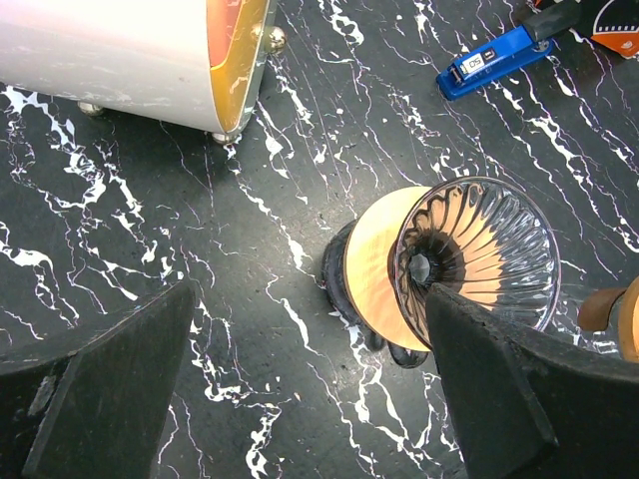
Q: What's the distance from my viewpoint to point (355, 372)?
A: Depth: 37 centimetres.
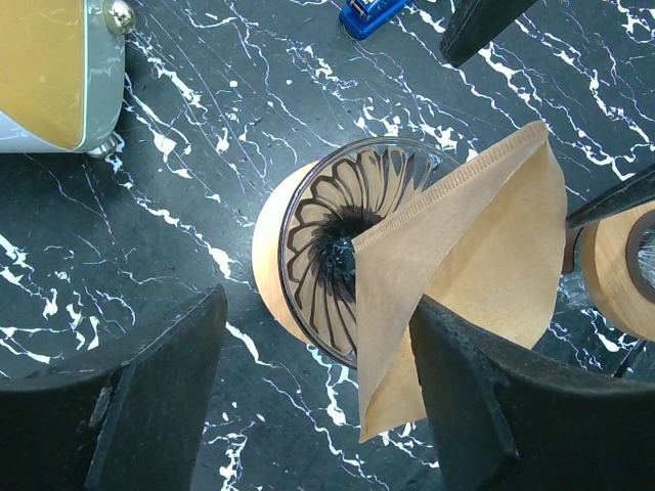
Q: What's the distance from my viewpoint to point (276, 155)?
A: Depth: 35 centimetres.
